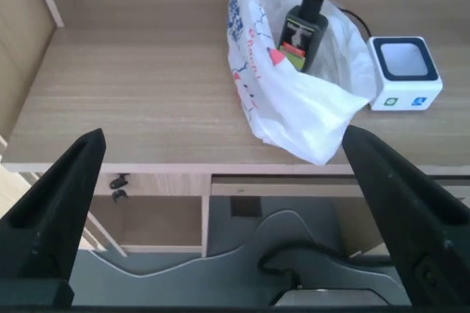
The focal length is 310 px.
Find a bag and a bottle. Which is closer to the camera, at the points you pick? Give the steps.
Bag: at (300, 107), depth ≈ 38.7 cm
Bottle: at (306, 23), depth ≈ 47.2 cm
Comparison: 38.7 < 47.2
Closer: bag
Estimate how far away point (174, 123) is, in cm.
48.4
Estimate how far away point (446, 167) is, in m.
0.447
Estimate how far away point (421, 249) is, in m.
0.084
